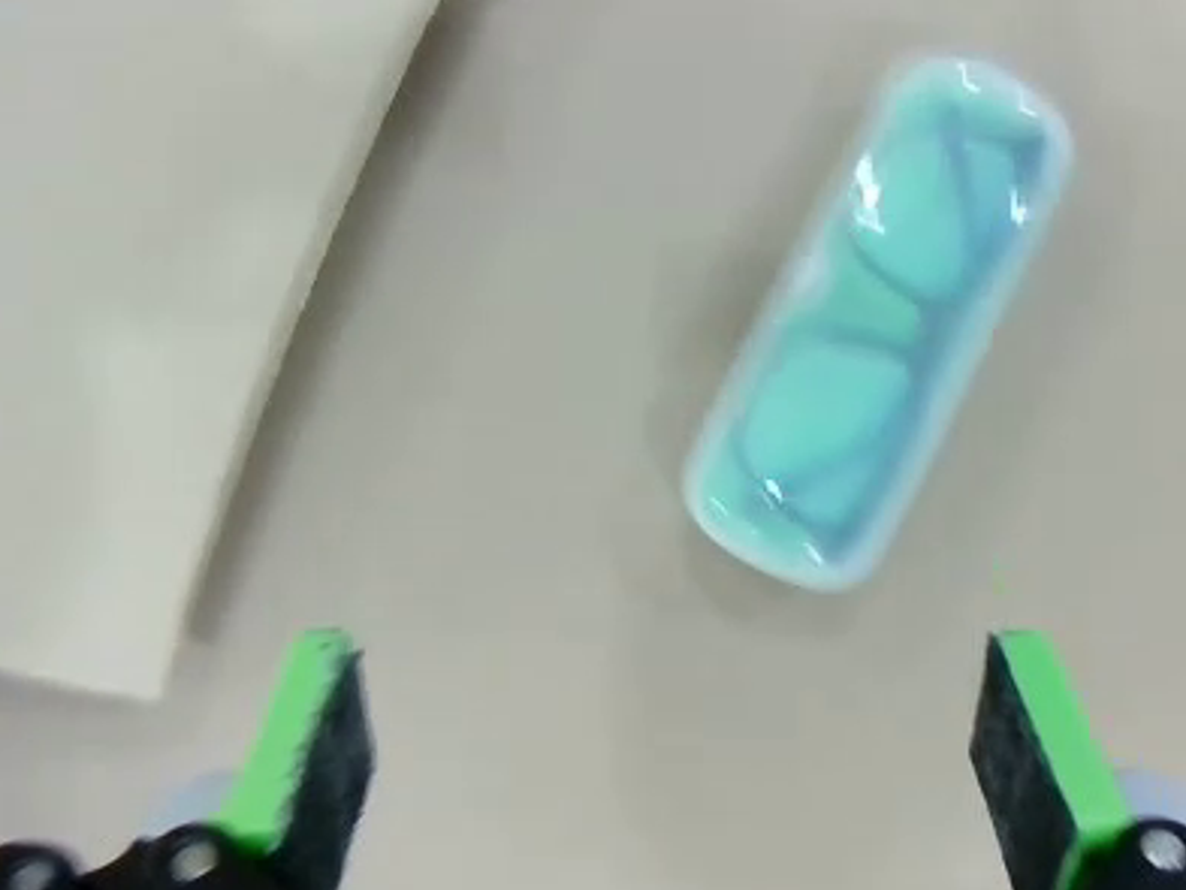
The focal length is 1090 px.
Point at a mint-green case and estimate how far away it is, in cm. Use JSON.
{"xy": [843, 390], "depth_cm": 30.7}
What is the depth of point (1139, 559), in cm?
34.3
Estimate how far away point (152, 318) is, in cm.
25.1
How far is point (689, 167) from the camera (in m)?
0.32
